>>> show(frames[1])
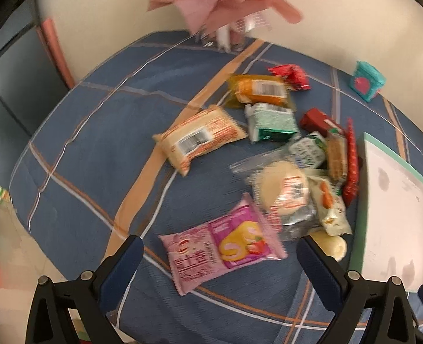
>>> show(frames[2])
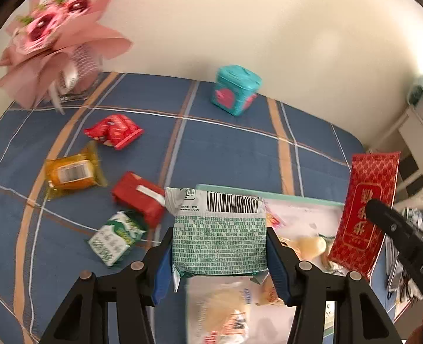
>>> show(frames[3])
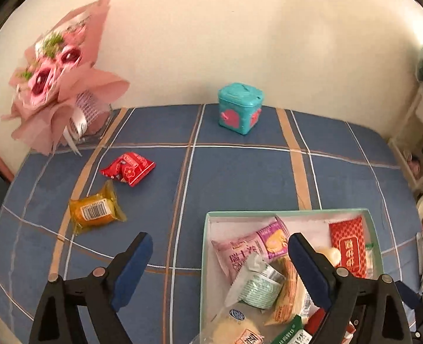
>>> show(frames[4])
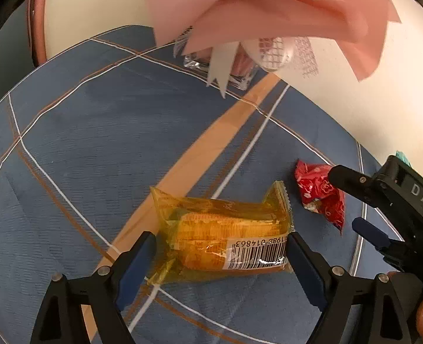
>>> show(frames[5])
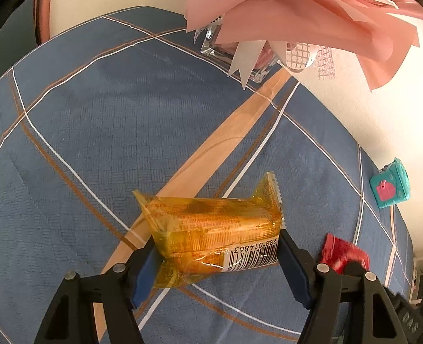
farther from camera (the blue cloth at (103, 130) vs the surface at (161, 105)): The surface at (161, 105).
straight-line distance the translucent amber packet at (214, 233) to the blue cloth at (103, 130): 12.7 centimetres.
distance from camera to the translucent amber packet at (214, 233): 9.3 centimetres.
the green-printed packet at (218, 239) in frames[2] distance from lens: 9.9 centimetres.
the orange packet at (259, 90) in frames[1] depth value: 24.2 centimetres.
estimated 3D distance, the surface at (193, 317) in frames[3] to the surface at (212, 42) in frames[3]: 50.1 centimetres.
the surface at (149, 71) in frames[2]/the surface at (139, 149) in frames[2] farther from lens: The surface at (149, 71) in frames[2].
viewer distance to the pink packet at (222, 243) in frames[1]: 13.7 centimetres.
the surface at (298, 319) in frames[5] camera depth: 11.8 centimetres.
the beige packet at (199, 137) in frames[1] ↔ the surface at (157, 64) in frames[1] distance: 28.6 centimetres.
